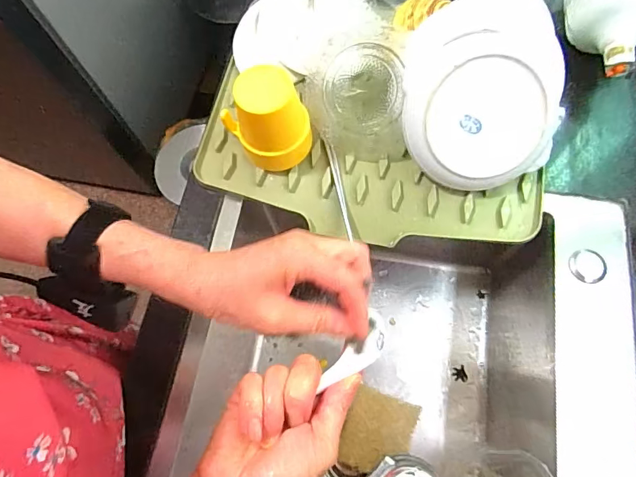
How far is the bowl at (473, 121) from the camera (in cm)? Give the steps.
Opposite edges: (401, 112), (559, 112)
Physical size: about 16.5 cm
Apparent size = 559 - 401 = 158 px
Focal length: about 430 px
Depth = focal length * physical size / apparent size = 430 * 16.5 / 158 = 44.9 cm
